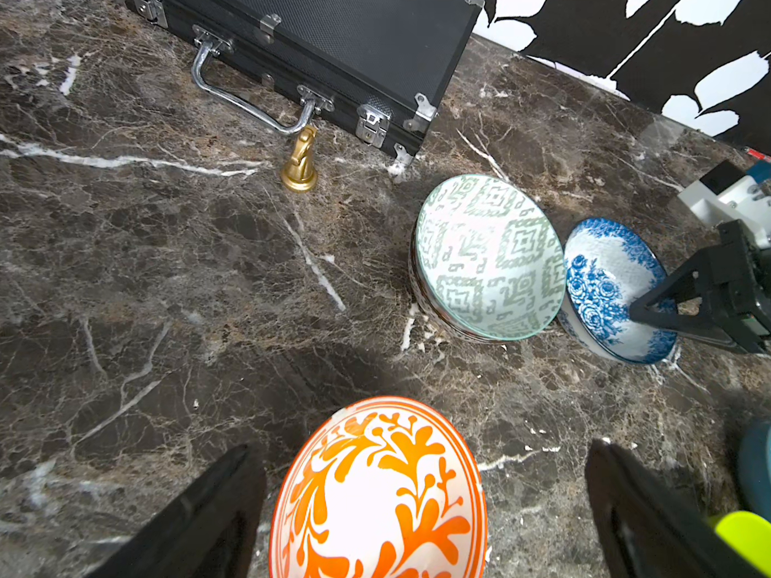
Q: Are your fingers closer to the pale green-patterned bowl at [491, 278] or the blue-floral bowl at [616, 269]?
A: the pale green-patterned bowl
Q: For alignment with the small gold chess knight at [296, 174], what lateral step should the arm take? A rough figure will do. Spell it out.
A: left: ten centimetres
Q: Give the end-effector-frame move to the orange leaf-patterned bowl at [381, 505], all three parts. A rough figure will do. Spell it out.
A: left: three centimetres, then down: fifteen centimetres, then forward: eight centimetres
Q: If the end effector travels 50 centimetres straight along where it's pointed, does it stop short of the small gold chess knight at [296, 174]? Return a boolean.
A: false
